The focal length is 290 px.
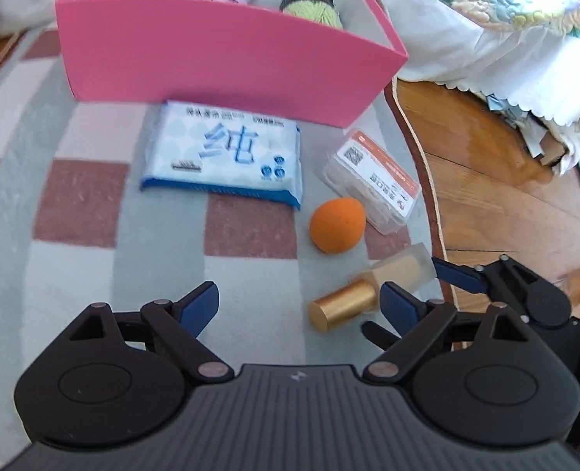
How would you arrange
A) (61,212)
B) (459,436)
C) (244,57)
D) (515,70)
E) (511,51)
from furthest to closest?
(515,70), (511,51), (244,57), (61,212), (459,436)

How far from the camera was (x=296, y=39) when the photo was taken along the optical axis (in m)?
0.171

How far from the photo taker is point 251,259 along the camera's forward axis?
20.0 cm

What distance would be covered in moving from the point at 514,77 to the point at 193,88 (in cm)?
60.5

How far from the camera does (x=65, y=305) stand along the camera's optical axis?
0.141m

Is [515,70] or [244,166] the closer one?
[244,166]

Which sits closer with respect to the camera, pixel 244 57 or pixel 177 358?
pixel 177 358

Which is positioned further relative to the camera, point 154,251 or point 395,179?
point 395,179

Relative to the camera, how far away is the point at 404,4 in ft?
0.907

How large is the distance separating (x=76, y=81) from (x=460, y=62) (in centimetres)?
49.7

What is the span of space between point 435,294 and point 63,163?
34.3 centimetres

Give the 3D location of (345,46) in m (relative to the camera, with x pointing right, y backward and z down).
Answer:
(0.041, -0.179, -0.140)

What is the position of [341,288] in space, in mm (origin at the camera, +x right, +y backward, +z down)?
(36, -197, 37)

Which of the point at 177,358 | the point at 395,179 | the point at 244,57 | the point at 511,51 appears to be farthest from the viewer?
the point at 511,51

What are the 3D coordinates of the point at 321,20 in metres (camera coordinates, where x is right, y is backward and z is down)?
(0.032, -0.243, -0.226)

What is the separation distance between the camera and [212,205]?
20.4 centimetres

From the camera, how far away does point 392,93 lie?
0.349 m

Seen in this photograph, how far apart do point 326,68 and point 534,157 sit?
70.0 cm

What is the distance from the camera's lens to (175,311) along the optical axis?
0.094 m

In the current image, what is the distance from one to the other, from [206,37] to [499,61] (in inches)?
21.29

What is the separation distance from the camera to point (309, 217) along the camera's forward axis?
0.229 metres

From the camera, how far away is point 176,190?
197 mm

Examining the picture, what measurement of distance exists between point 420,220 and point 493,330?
223mm
